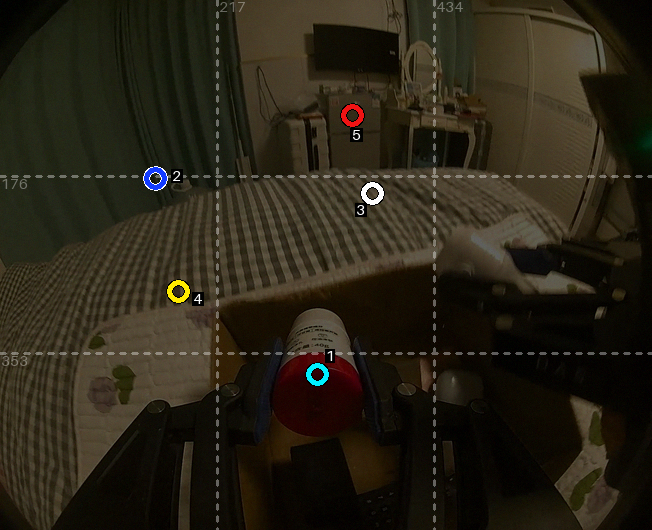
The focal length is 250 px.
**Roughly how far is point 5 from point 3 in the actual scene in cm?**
It's about 145.9 centimeters.

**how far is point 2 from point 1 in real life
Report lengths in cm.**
roughly 223.4 centimeters

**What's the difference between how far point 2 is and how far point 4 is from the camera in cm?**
By about 138.0 centimeters.

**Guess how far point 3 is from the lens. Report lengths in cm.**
It's roughly 40.4 centimeters from the lens.

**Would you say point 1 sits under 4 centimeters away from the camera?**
Nope.

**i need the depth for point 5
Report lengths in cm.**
It's 146.6 centimeters away.

